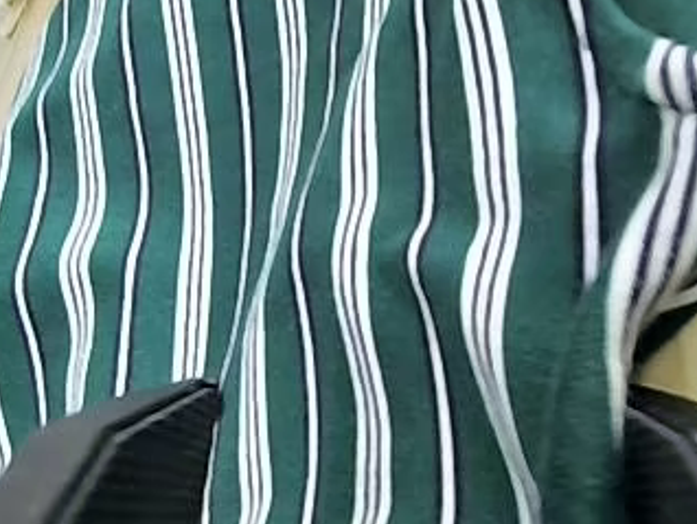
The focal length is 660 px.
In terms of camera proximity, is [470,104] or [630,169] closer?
[630,169]

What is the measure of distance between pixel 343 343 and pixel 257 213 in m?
0.071

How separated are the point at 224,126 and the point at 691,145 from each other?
0.509 ft

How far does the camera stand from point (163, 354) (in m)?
0.194

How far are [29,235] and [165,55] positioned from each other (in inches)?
3.33

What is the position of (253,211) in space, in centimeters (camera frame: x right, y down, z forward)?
(-2.7, -1.4, 19.3)

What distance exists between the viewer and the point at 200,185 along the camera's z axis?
211 mm

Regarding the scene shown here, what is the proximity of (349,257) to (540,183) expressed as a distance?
1.89 inches

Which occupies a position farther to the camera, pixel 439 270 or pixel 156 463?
pixel 439 270

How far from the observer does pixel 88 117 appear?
25.6 centimetres

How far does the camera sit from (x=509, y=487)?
8.9 centimetres

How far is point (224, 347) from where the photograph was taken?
180 millimetres

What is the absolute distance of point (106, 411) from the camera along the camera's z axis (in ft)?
0.261

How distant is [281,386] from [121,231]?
11.1 centimetres

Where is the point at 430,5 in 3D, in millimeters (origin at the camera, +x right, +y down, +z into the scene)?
(17, -53, 141)

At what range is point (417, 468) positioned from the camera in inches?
4.04

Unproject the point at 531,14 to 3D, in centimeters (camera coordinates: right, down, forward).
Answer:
(3.1, -4.1, 11.4)

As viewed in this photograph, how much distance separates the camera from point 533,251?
9.3 cm

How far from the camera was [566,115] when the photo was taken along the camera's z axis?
9.7 cm

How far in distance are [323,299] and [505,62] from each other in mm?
58
